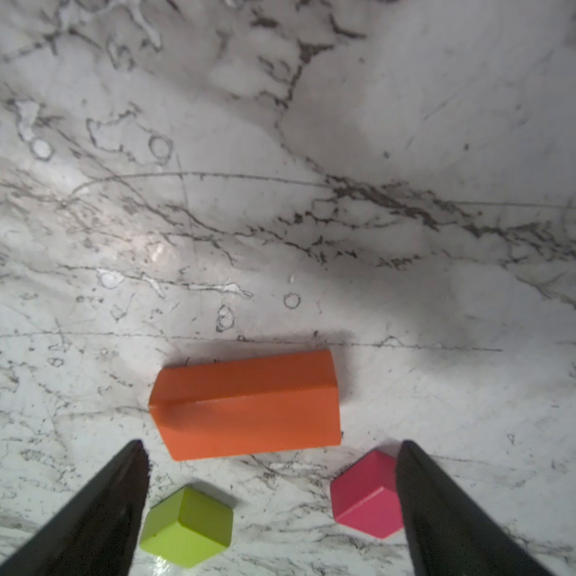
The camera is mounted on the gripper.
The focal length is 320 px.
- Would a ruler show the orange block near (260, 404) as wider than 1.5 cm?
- yes
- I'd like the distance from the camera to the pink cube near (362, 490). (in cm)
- 13.1 cm
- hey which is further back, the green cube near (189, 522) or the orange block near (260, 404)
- the green cube
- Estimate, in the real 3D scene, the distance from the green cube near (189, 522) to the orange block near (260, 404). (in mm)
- 80 mm
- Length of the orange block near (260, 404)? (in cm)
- 5.9 cm
